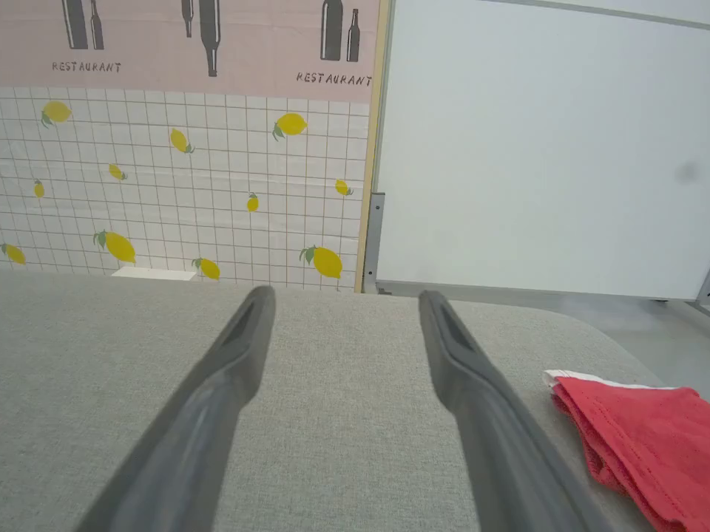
Q1. Tell me if the spot at (280, 240) is nearer to the camera than 50 centimetres.
A1. No.

Q2. What's the as-the-crow-flies distance from the spot at (597, 43) to the spot at (516, 29)? Measure in cm.
A2. That's roughly 21.4 centimetres.

Q3. i need the depth for the spot at (99, 401)
Measure in cm.
A3. The depth is 27.1 centimetres.

Q4. Distance of the spot at (594, 216) from the lens? Measure in cm.
A4. The camera is 110.3 centimetres from the spot at (594, 216).

Q5. Estimate how far from the lens the spot at (188, 60) is. Measure in cm.
A5. 79.7 centimetres or so.

Q6. how far away is the spot at (597, 43) from the camera in this shot
Measure in cm.
A6. 93.1 centimetres, roughly.

Q7. Has the spot at (329, 248) got more than 200 centimetres of space between it and the camera?
A7. No.

